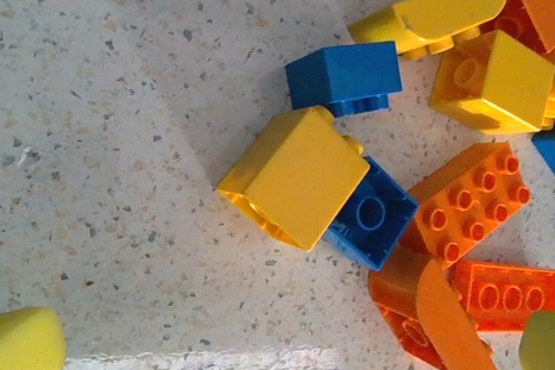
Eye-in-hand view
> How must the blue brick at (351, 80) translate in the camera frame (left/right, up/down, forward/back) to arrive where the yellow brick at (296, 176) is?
left 1.9 cm / down 3.3 cm / back 0.9 cm
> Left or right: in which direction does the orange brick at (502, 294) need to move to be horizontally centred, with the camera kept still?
left
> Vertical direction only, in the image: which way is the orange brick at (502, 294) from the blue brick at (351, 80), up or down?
down
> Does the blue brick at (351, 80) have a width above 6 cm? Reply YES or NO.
NO
